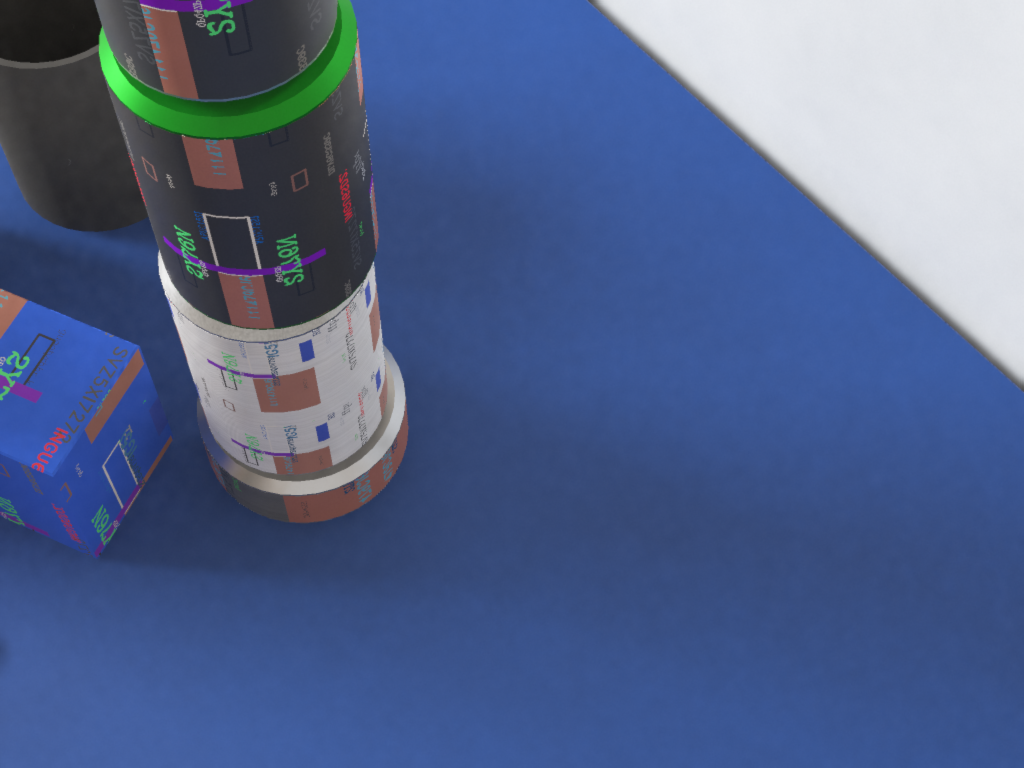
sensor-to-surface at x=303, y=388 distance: 56.9 centimetres
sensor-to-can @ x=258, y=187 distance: 46.2 centimetres
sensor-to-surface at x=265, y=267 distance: 49.8 centimetres
